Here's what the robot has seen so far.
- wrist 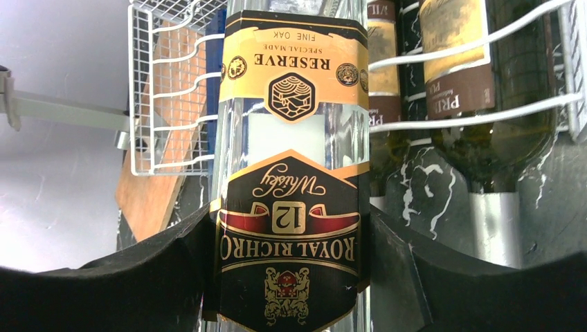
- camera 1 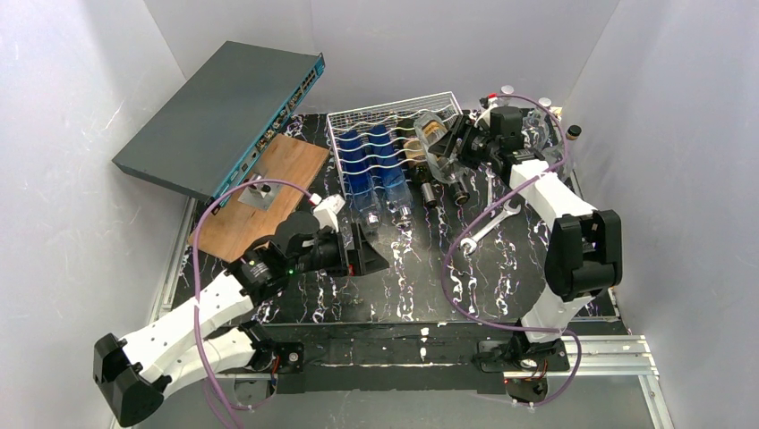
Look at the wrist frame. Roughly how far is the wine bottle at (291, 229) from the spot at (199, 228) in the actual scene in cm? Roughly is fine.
approximately 3 centimeters

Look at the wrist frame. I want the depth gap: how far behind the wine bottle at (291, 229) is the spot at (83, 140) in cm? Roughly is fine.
approximately 59 centimeters

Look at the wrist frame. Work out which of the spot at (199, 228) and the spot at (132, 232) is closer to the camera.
the spot at (199, 228)

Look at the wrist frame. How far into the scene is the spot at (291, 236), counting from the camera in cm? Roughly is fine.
approximately 11 centimeters

